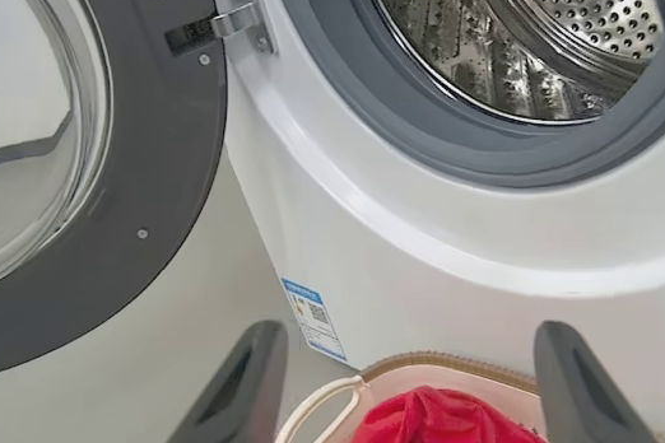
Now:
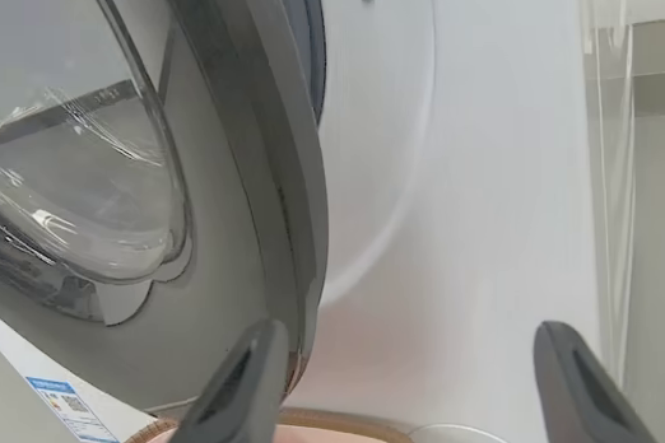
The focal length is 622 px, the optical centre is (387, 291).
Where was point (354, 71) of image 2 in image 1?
out of view
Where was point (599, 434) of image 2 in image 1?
on the gripper
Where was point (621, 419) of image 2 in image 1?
on the gripper
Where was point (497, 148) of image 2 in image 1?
out of view
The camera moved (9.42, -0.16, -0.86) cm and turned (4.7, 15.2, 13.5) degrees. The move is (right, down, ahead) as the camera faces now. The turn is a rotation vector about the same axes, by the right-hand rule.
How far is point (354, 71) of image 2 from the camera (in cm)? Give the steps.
Same point in image 1: out of view, so can't triangulate
Depth by eye: about 34.8 cm
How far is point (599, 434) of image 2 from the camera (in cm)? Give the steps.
Same point in image 1: it moves with the camera, so can't triangulate
Depth by eye: about 8.1 cm
